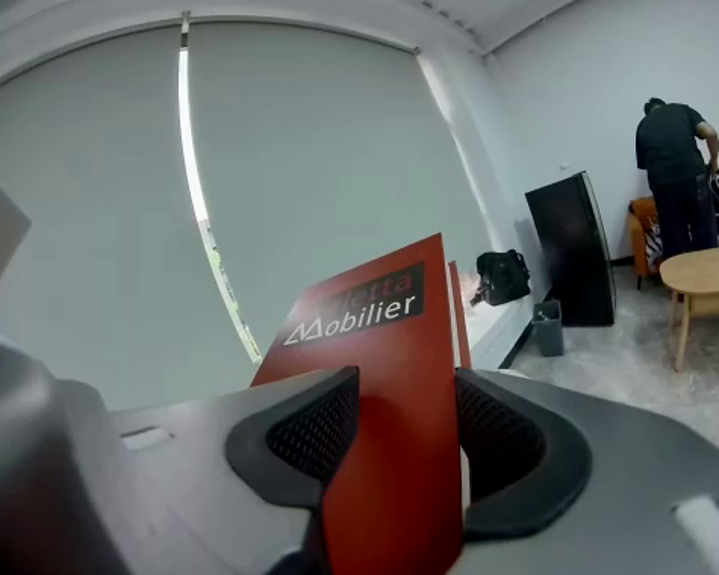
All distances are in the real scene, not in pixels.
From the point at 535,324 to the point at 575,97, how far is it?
2.15m

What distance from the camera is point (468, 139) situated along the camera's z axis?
1384 millimetres

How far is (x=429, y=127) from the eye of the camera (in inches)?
52.45

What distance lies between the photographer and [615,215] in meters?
1.24

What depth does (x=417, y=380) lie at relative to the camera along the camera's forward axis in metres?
0.11

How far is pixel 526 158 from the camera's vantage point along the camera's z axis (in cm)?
168.5

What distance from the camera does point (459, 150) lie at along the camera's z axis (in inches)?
58.22

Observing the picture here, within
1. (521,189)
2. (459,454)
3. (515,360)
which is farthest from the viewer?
(521,189)

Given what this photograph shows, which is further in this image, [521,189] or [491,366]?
[521,189]

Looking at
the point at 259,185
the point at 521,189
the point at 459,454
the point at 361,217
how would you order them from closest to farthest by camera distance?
the point at 459,454
the point at 259,185
the point at 361,217
the point at 521,189

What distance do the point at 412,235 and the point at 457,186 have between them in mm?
630

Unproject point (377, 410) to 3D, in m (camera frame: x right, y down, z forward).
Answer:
(0.008, 0.065, 0.116)

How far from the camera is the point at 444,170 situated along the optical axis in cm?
137.4

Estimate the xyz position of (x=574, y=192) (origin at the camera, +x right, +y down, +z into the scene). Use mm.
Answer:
(1230, -523, 889)

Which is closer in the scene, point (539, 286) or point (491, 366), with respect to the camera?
point (491, 366)

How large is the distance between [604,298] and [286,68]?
7.624 ft

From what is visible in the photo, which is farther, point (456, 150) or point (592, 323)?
point (456, 150)

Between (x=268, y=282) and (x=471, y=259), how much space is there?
1.27m

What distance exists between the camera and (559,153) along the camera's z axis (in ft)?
4.73

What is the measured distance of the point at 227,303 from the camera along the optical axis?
0.83m

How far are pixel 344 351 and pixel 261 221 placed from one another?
87.5cm

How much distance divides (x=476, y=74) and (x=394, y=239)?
1942 millimetres

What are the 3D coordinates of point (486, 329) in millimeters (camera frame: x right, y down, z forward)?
(714, 258, 1185)
